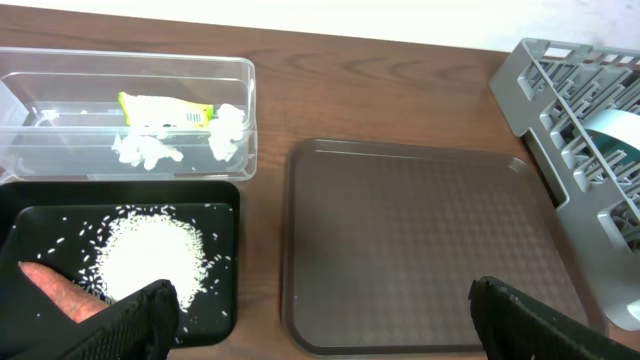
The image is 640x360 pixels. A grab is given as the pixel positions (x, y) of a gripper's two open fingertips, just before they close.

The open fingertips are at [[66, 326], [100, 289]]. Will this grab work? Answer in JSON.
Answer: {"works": true}

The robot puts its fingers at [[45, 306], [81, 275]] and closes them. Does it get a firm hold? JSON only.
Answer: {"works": true}

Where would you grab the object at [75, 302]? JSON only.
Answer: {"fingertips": [[39, 308], [77, 270]]}

